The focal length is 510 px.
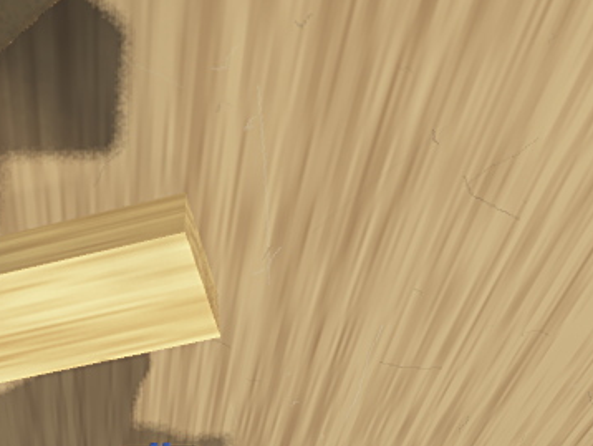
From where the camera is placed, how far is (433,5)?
109 mm

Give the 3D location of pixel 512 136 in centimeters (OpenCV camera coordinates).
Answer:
(5.0, -2.0, 13.0)

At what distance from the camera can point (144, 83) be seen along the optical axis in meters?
0.106

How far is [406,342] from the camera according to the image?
16.4 cm

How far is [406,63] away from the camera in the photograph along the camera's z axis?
4.52 inches

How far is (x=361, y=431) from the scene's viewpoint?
0.187 meters

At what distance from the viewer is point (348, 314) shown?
15.4 cm

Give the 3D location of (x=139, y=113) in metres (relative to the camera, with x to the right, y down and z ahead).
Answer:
(-0.035, -0.024, 0.109)

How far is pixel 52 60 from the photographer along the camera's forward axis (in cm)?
9.9

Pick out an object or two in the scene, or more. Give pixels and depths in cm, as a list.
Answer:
- block [62, 294]: 11.1 cm

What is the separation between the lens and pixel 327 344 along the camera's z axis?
0.159 m
